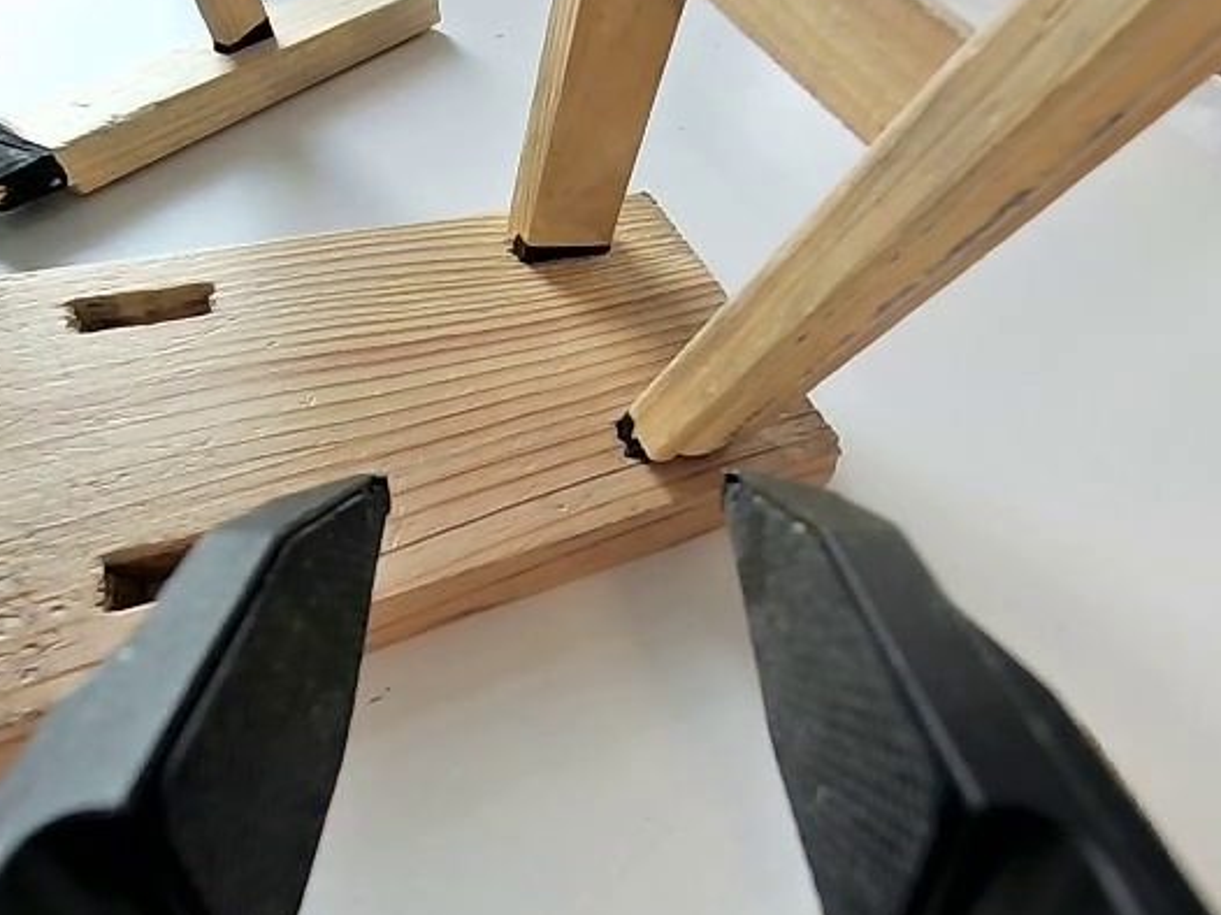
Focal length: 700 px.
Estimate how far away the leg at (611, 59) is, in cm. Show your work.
Real size: about 3.2 cm
Opposite edges: (546, 46), (660, 70)
Size in pixels = sqrt((660 - 546)^2 + (70 - 46)^2) = 116 px
Depth = focal length * real size / size in pixels = 700 * 3.2 / 116 = 19.3 cm
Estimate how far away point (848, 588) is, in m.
0.067
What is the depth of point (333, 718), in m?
0.083
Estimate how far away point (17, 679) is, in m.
0.126
